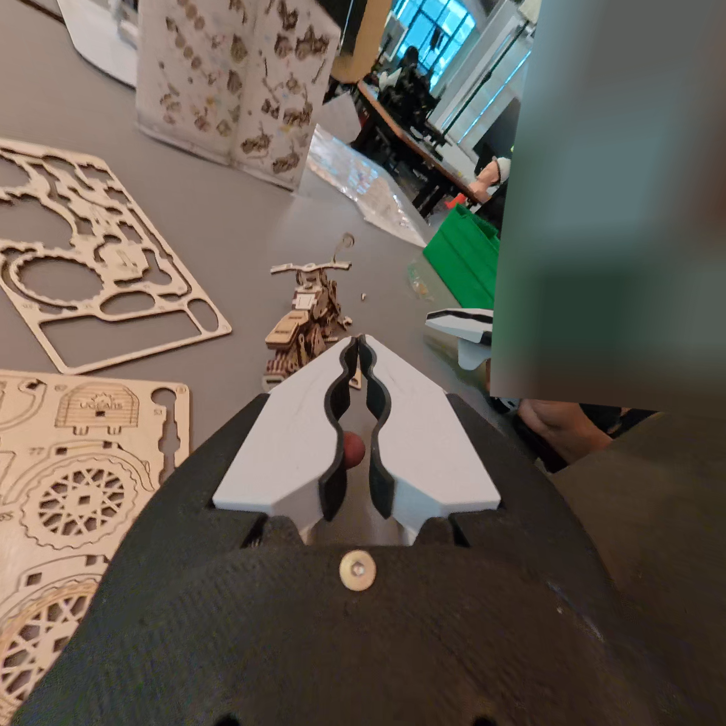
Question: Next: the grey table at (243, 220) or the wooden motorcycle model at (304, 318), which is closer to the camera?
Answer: the wooden motorcycle model

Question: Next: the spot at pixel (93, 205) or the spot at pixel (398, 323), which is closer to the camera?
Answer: the spot at pixel (93, 205)

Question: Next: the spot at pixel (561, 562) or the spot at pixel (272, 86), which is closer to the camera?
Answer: the spot at pixel (561, 562)

